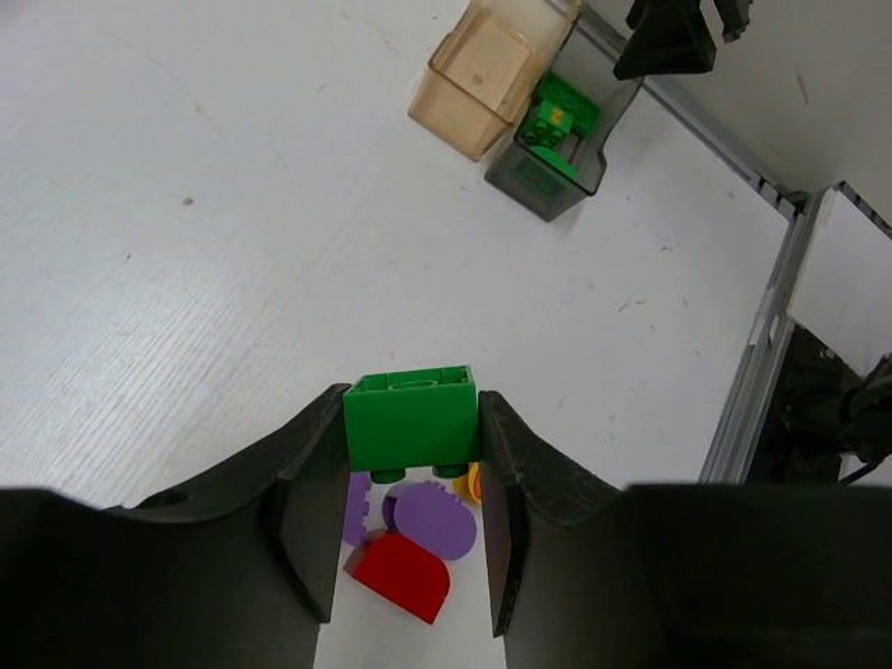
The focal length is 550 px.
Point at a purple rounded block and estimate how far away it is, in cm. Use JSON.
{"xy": [423, 512], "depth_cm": 36.8}
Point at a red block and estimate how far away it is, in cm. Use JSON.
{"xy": [392, 565], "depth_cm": 35.4}
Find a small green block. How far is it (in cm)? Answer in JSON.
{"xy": [410, 418], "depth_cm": 13.0}
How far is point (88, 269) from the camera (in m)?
0.35
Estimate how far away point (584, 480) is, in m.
0.08
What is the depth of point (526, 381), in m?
0.45
